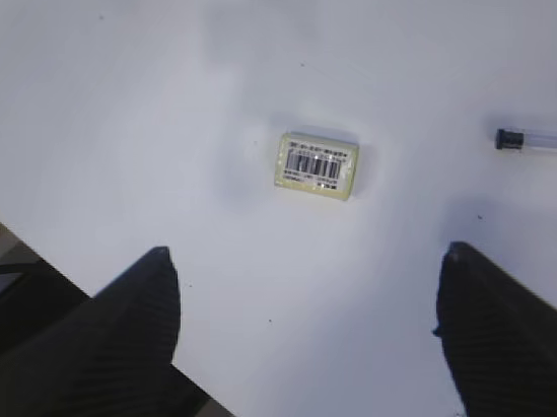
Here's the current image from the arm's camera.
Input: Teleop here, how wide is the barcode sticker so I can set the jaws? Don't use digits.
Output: twenty-two millimetres
